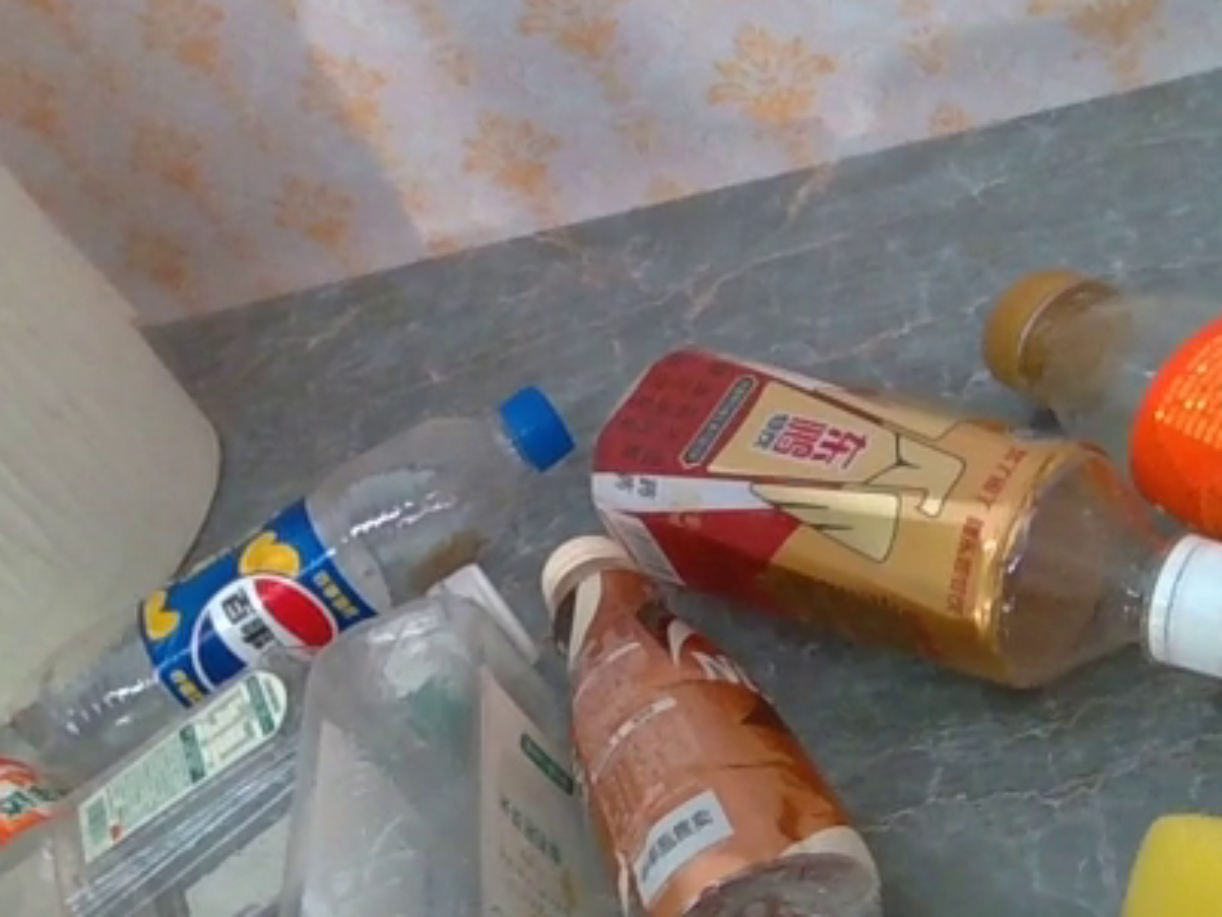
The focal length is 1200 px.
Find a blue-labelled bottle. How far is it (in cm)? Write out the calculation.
Position in the image: (400, 513)
Edges: (34, 746), (559, 418)
Size in the image = sqrt((559 - 34)**2 + (746 - 418)**2) = 619 px
Physical size ~ 22.9 cm
Depth = focal length * physical size / size in the image = 1200 * 22.9 / 619 = 44.4 cm
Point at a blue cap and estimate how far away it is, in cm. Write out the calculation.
Position in the image: (534, 421)
Edges: (513, 394), (557, 460)
Size in the image = sqrt((557 - 513)**2 + (460 - 394)**2) = 79 px
Physical size ~ 2.9 cm
Depth = focal length * physical size / size in the image = 1200 * 2.9 / 79 = 44.1 cm
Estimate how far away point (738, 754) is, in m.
0.28
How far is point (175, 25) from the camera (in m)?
0.63
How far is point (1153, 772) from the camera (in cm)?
28.7
